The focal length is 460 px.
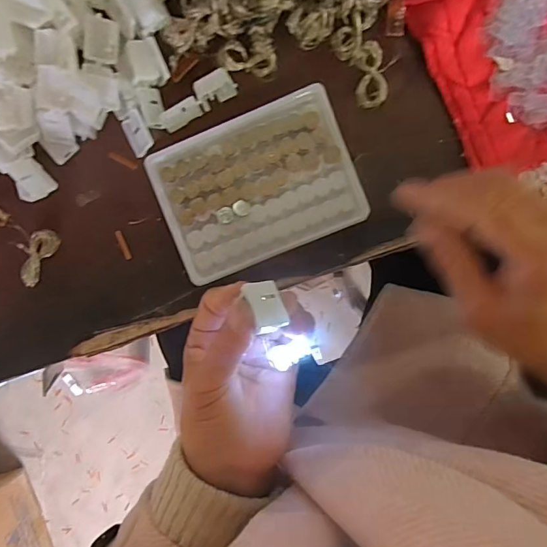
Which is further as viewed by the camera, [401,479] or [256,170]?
[256,170]

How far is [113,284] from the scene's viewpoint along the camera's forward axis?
1.093 feet

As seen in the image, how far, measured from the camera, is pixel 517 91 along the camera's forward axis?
0.317 meters

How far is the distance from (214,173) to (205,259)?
5.9cm

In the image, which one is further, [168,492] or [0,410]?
[0,410]

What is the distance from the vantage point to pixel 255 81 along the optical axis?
0.333 metres

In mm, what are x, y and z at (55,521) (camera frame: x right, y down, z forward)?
(-532, 605, 1061)

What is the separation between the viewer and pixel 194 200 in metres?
0.314

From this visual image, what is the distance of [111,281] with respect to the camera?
0.333 m

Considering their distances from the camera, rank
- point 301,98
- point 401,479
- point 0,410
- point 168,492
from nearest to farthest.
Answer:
point 401,479, point 168,492, point 301,98, point 0,410

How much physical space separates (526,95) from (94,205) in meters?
0.309

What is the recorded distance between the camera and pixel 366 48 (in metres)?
0.315

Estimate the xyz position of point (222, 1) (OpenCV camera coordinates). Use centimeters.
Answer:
(-3.2, -16.6, 29.3)

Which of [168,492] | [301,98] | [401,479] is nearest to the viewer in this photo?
[401,479]

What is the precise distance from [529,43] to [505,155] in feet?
0.236

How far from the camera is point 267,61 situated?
329 mm

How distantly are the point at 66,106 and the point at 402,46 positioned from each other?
22.8 centimetres

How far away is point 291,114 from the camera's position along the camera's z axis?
12.43 inches

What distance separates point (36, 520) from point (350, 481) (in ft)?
3.611

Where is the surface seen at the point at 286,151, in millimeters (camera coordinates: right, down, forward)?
(8, -82, 317)

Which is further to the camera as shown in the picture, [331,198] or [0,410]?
[0,410]

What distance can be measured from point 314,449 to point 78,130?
26.7cm

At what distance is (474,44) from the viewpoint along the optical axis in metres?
0.318
